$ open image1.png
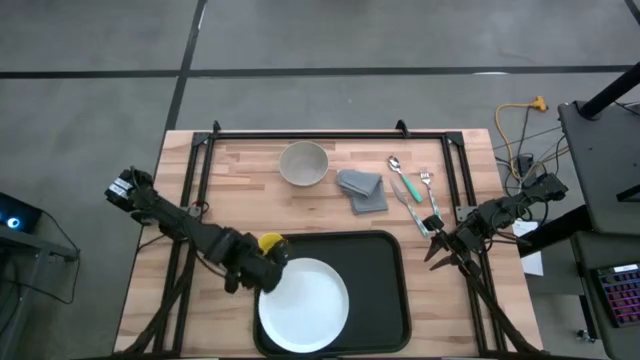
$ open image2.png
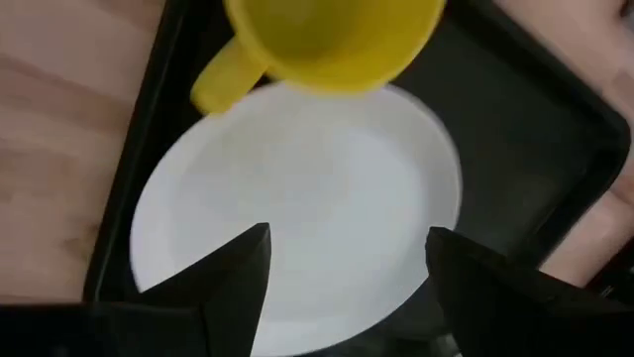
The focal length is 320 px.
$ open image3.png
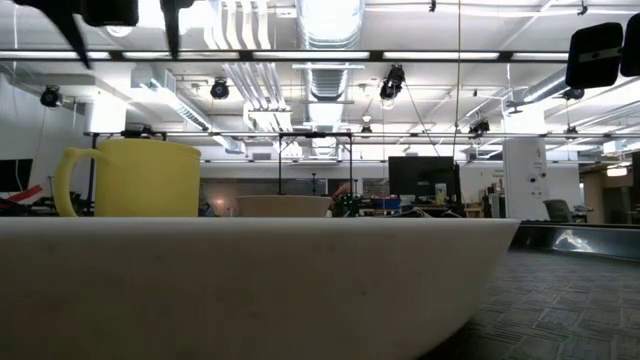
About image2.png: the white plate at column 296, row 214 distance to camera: 29 cm
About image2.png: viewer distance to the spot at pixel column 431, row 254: 10 cm
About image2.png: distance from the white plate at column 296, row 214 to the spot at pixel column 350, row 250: 8 cm
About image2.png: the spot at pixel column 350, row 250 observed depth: 34 cm
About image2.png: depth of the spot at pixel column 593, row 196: 38 cm
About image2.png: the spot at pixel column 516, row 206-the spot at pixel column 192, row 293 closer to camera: The spot at pixel column 192, row 293
